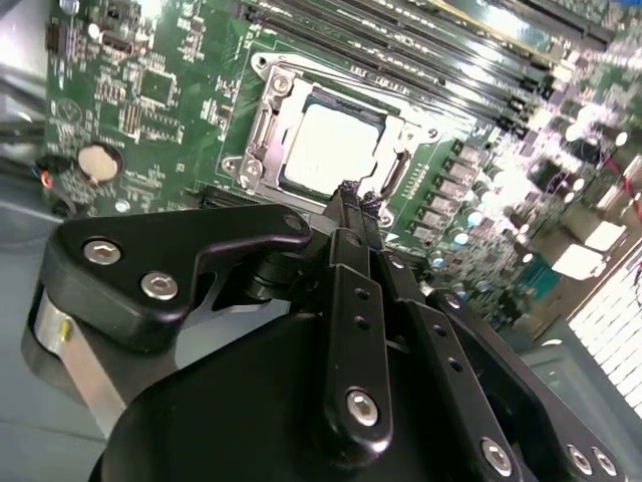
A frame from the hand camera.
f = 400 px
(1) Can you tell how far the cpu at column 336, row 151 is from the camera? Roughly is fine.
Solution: 205 mm.
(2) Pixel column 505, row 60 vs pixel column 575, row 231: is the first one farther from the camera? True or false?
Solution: False.
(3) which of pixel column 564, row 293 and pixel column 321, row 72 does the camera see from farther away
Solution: Pixel column 564, row 293.
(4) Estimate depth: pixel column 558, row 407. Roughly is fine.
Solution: 90 mm.
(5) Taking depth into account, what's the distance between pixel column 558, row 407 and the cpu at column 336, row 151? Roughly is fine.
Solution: 149 mm.
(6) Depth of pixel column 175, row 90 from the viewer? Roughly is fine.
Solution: 197 mm.
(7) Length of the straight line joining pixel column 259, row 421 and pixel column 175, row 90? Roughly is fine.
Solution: 181 mm.
